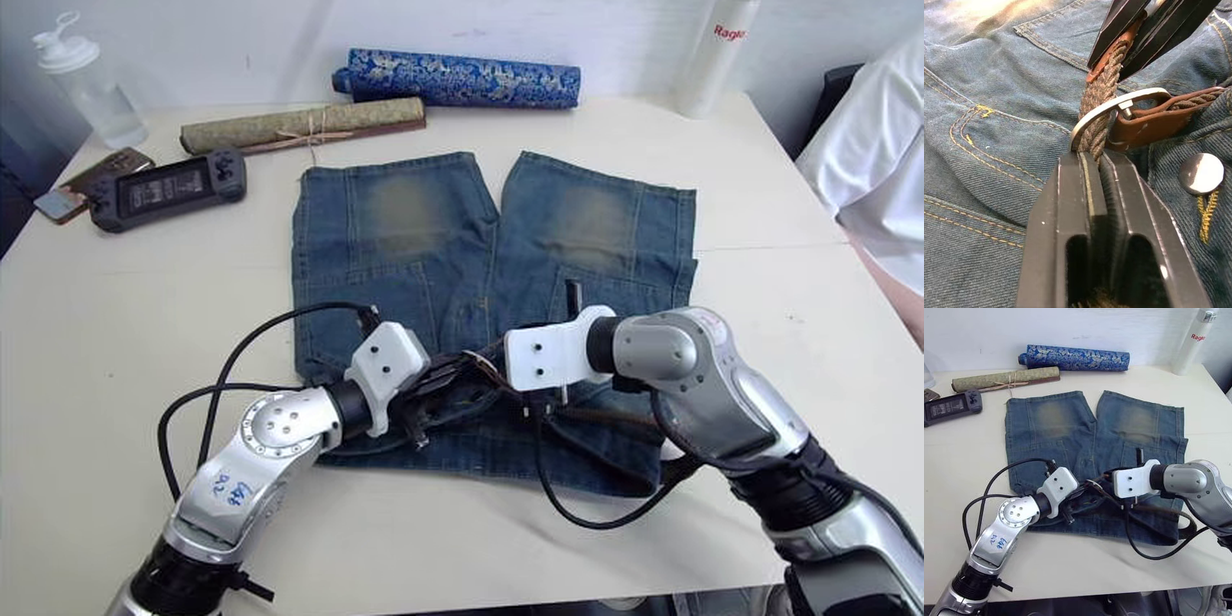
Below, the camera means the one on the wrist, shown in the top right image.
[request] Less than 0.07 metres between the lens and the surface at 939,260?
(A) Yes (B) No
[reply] B
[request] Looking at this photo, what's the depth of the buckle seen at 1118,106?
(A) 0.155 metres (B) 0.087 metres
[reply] B
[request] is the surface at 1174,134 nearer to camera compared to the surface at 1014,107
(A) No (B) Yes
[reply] B
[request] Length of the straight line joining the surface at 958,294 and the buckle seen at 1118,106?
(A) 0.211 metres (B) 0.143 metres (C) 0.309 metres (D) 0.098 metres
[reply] D
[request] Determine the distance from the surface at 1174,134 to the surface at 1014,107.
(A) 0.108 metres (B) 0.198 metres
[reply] A
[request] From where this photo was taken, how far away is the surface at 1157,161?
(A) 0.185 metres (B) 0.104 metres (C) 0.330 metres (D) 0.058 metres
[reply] B
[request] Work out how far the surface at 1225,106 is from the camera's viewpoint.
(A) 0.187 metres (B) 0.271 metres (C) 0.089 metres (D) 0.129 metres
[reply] C
